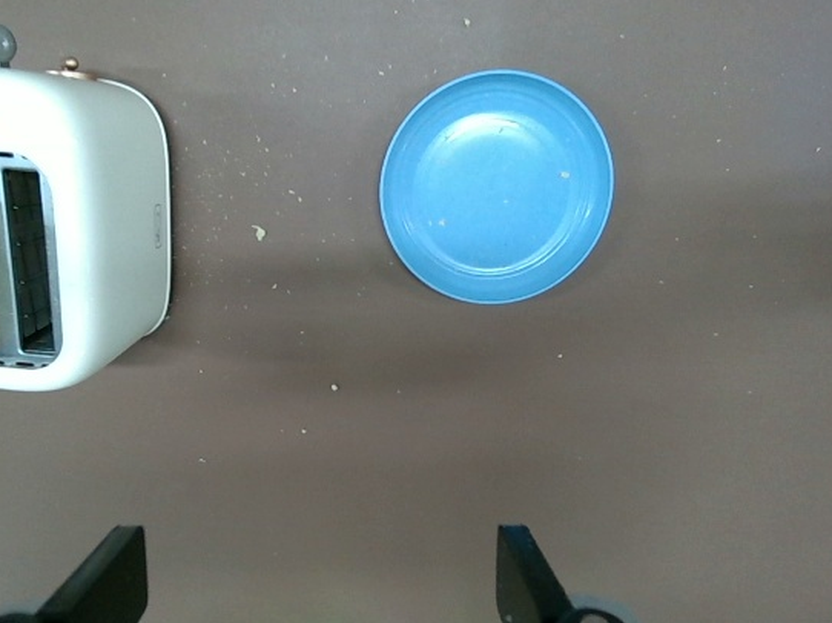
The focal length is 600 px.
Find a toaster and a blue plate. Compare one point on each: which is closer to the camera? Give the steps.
Toaster: at (95, 200), depth ≈ 40.2 cm
Blue plate: at (495, 183), depth ≈ 52.3 cm
Comparison: 40.2 < 52.3
Answer: toaster
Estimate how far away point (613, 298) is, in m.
0.557
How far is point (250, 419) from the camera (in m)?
0.607
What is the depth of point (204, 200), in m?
0.543
